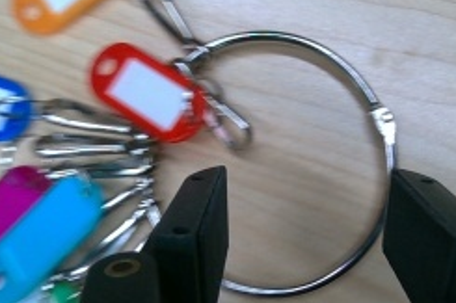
Estimate the white label at pixel (142, 88)'s real width, not how big it looks in the image.
0.014 meters
